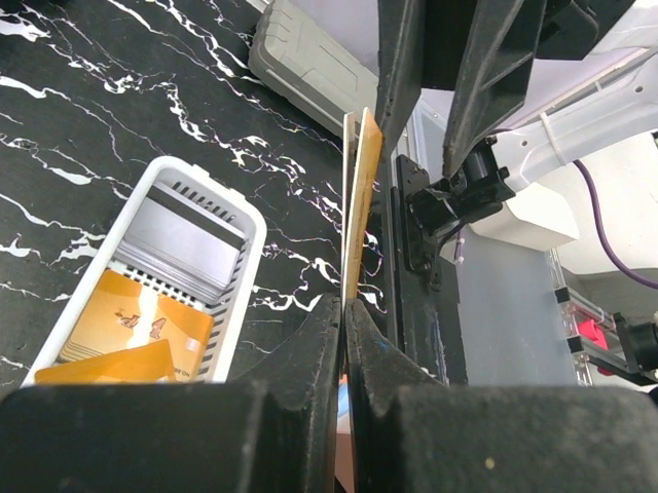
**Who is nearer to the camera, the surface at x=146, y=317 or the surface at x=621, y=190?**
surface at x=146, y=317

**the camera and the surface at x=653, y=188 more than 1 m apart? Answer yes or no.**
yes

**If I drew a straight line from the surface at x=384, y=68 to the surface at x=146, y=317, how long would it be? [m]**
0.229

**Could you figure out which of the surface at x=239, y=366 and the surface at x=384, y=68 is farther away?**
surface at x=239, y=366

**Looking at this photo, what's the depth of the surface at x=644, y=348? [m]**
1.007

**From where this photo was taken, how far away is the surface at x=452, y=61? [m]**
0.225

